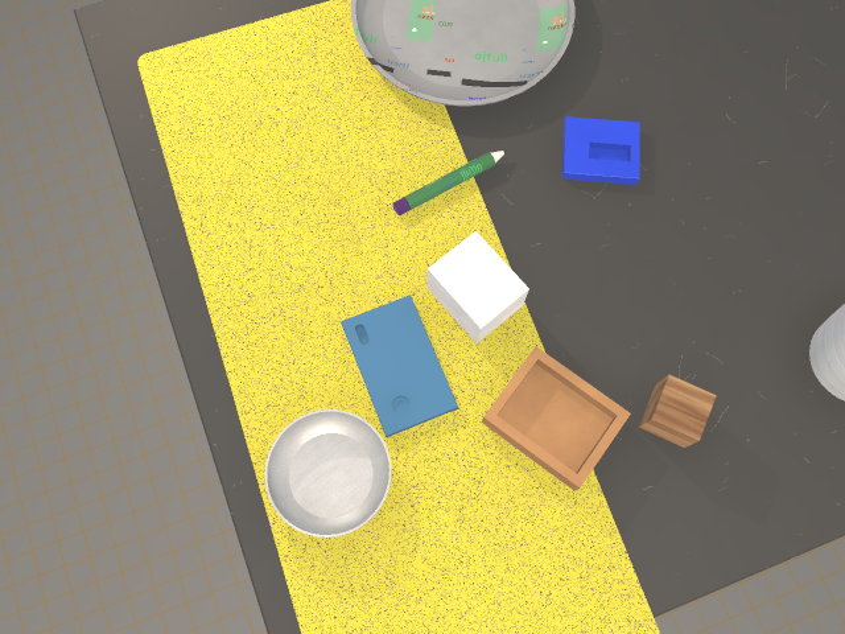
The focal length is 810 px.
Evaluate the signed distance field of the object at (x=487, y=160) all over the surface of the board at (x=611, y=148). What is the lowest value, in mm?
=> 53
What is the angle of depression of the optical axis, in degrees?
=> 73
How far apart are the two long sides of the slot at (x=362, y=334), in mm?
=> 8
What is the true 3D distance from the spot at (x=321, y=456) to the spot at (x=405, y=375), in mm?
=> 96
